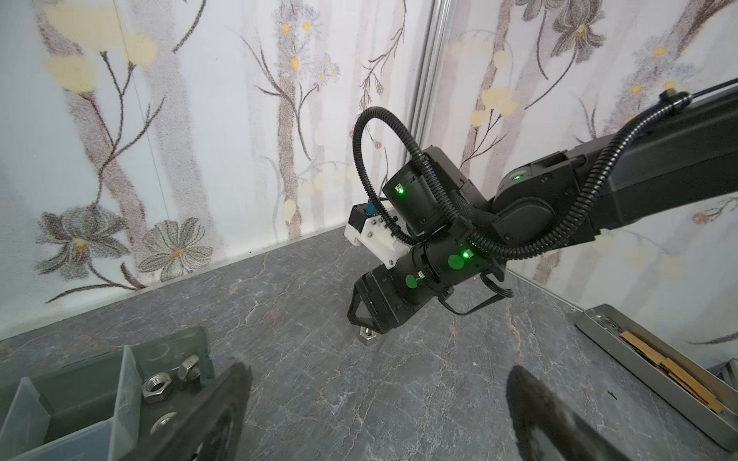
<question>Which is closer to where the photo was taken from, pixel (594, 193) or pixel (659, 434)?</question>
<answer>That's pixel (594, 193).</answer>
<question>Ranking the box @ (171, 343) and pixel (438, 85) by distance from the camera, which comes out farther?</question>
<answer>Farther: pixel (438, 85)</answer>
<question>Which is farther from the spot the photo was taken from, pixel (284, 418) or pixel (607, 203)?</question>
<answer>Pixel (284, 418) is the more distant one.</answer>
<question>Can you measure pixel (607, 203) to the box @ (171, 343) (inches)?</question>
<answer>Best guess: 15.9 inches.</answer>
